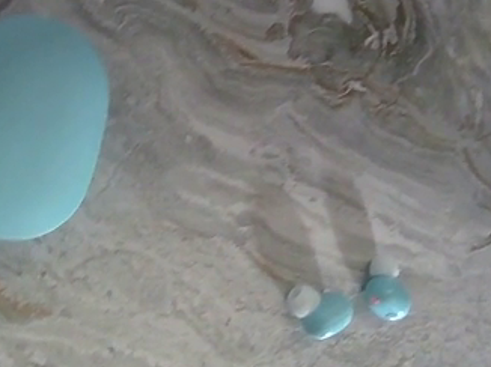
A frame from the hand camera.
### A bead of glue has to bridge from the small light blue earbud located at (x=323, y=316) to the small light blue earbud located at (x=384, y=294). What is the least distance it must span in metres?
Approx. 0.017 metres.

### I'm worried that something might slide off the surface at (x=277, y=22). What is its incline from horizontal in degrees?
Approx. 0 deg.

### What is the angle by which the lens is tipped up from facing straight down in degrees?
Approx. 34 deg.

